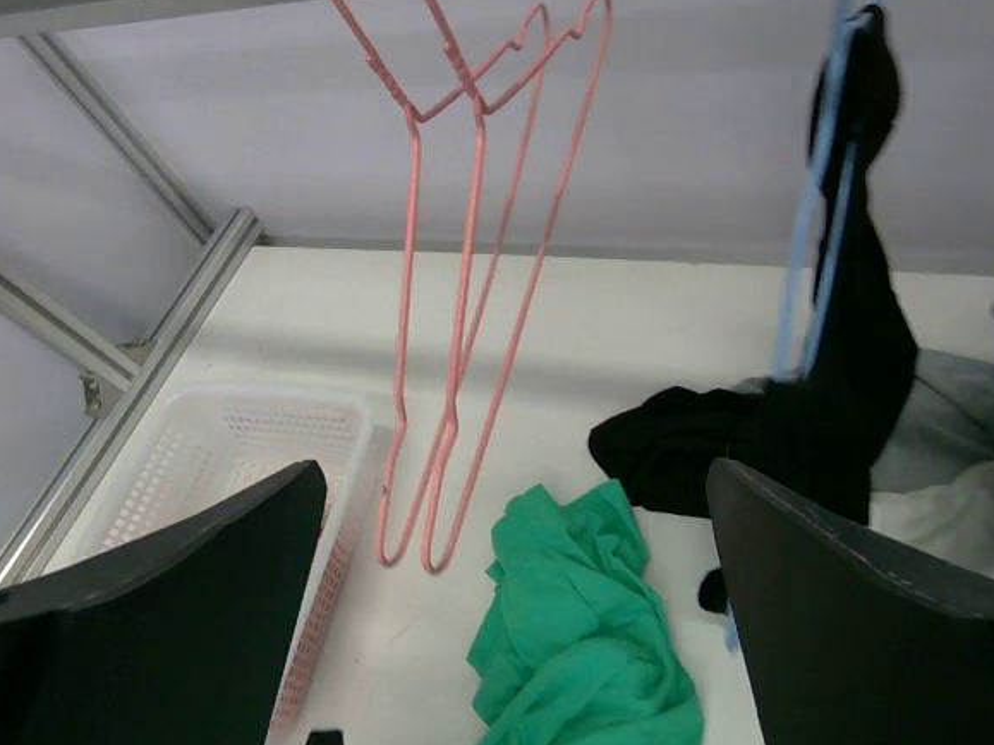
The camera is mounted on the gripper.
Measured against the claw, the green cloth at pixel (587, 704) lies right.
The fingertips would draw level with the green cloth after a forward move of 0.06 meters.
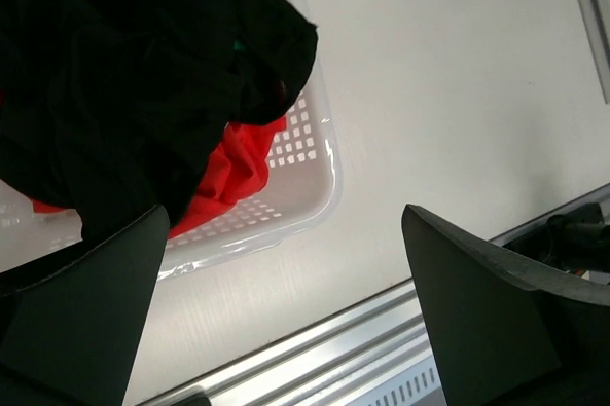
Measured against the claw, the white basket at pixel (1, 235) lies left.
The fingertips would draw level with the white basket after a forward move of 0.07 meters.
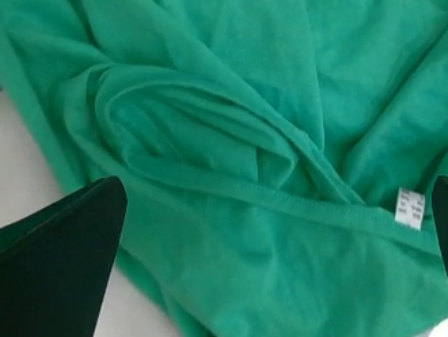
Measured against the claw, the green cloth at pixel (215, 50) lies left.
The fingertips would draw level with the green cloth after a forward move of 0.10 meters.
